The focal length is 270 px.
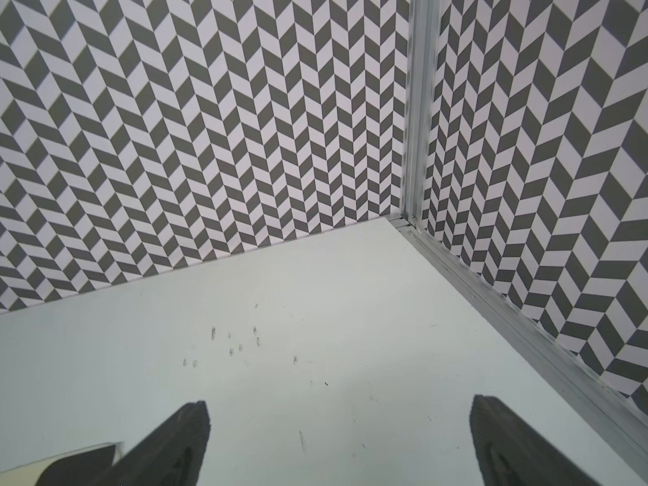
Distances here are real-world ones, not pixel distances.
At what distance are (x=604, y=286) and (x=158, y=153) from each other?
0.57 metres

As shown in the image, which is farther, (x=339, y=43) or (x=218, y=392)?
(x=339, y=43)

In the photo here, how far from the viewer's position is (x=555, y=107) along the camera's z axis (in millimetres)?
297

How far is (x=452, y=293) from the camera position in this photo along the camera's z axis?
0.37 m

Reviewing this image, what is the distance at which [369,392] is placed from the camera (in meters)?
0.26

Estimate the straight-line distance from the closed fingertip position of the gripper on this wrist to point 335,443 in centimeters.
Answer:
16.4

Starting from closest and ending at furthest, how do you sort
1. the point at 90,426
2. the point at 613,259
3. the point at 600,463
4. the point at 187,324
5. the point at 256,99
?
the point at 600,463, the point at 90,426, the point at 613,259, the point at 187,324, the point at 256,99

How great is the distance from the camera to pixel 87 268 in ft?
1.43

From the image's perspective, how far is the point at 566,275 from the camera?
325mm

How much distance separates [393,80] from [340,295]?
0.34 metres

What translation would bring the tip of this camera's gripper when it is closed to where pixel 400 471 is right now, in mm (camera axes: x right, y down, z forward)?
(59, 107, 113)

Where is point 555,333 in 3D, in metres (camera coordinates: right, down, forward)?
(0.277, 0.102, 0.349)

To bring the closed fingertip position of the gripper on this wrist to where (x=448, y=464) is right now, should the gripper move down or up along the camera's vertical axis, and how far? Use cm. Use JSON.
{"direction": "down", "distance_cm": 10.2}

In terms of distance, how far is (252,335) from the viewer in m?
0.32

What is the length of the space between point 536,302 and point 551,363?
75 mm

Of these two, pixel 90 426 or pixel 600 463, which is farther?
pixel 90 426

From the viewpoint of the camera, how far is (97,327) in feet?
1.13

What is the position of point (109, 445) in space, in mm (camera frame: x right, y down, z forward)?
(-191, 168, 224)

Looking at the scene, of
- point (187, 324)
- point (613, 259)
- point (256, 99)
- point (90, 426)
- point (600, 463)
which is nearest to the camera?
point (600, 463)

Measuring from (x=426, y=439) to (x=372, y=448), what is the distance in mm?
44

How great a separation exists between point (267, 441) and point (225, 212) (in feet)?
1.13

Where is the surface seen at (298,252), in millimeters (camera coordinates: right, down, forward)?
(-44, 15, 460)

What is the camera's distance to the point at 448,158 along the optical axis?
0.46 m

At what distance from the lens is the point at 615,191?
0.27m

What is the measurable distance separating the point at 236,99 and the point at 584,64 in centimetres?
39.1

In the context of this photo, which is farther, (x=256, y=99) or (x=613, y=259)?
(x=256, y=99)

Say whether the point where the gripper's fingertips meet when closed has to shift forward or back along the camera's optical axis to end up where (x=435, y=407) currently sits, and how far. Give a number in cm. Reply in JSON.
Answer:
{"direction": "forward", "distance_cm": 15.2}
